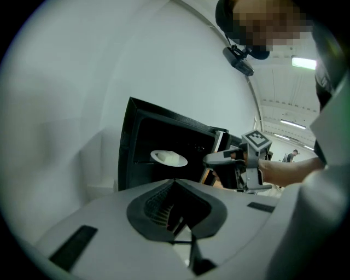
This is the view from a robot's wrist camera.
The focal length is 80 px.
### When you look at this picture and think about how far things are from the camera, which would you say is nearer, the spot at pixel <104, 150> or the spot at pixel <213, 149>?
The spot at pixel <213, 149>.

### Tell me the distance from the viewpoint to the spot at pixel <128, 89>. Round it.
Maybe 20 inches.

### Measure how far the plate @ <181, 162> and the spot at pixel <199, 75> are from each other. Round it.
Estimated: 37 inches.

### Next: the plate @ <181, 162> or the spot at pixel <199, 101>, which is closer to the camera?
The plate @ <181, 162>.

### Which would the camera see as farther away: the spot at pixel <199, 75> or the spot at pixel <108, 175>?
The spot at pixel <199, 75> is deeper.

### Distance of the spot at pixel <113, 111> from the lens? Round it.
Depth: 20 inches.

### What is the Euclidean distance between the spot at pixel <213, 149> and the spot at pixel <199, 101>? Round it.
About 27 inches.

